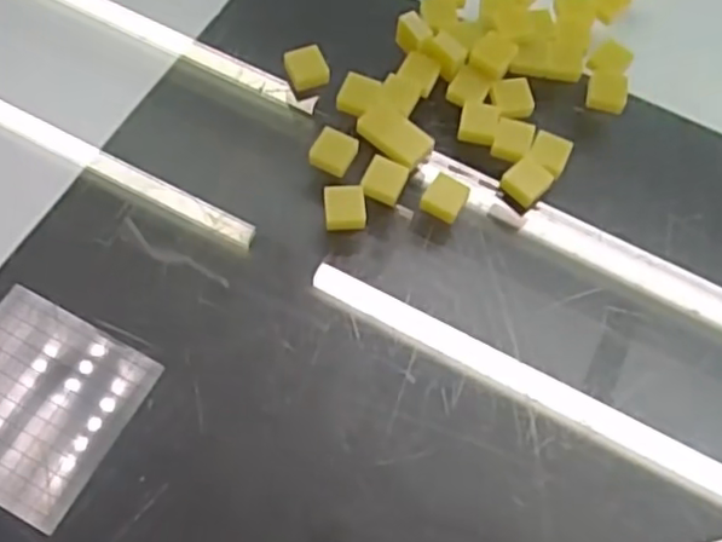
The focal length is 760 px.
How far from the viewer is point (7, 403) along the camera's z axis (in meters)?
2.334

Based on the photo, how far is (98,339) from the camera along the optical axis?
7.888 ft

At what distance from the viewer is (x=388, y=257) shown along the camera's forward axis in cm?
107.8

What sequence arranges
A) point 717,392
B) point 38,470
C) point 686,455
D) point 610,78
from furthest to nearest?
point 38,470
point 717,392
point 686,455
point 610,78

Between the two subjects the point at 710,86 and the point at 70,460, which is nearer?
the point at 710,86

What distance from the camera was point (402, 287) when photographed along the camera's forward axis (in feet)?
3.548

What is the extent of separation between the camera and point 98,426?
2361mm

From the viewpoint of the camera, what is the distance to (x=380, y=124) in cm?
21.4

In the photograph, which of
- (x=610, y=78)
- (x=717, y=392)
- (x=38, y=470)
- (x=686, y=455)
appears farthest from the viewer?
(x=38, y=470)

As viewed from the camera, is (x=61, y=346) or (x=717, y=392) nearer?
(x=717, y=392)

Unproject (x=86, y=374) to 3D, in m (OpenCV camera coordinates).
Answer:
(-0.868, 0.327, 2.402)

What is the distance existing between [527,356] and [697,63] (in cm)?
48.5

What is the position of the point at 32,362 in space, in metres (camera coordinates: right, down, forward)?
(-1.034, 0.287, 2.383)

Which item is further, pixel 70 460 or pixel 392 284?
pixel 70 460

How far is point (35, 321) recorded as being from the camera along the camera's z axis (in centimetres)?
238.4

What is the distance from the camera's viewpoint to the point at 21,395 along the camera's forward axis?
2362 millimetres

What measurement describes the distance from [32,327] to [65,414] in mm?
293

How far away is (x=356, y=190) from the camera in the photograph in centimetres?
20.3

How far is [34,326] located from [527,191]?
2435 mm

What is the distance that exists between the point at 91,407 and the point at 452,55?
2379 mm

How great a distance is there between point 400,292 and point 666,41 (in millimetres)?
529

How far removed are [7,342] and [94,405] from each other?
1.088 feet

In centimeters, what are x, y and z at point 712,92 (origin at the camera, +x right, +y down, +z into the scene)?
(50.2, -25.5, 110.2)
